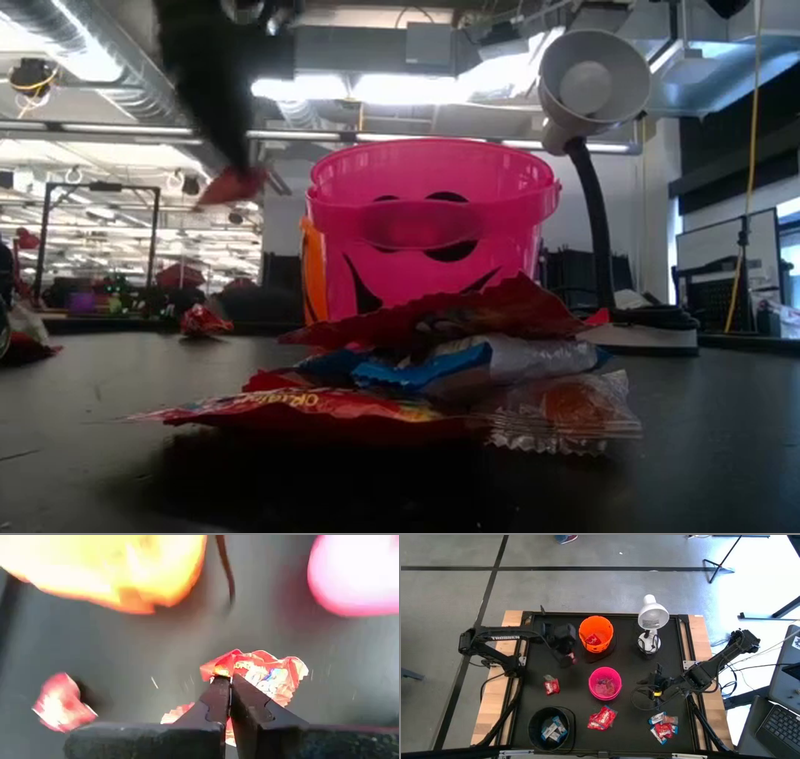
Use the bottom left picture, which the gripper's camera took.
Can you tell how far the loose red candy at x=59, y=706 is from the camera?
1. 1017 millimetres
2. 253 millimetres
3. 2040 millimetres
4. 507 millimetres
2

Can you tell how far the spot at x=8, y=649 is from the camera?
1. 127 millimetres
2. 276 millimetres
2

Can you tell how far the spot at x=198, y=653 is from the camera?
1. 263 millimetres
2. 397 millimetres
1

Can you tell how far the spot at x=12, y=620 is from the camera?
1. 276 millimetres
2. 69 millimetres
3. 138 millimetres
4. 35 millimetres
1

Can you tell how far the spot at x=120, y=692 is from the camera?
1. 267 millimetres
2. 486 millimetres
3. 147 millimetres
1

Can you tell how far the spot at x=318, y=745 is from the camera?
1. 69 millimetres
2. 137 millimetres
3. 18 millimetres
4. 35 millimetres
4

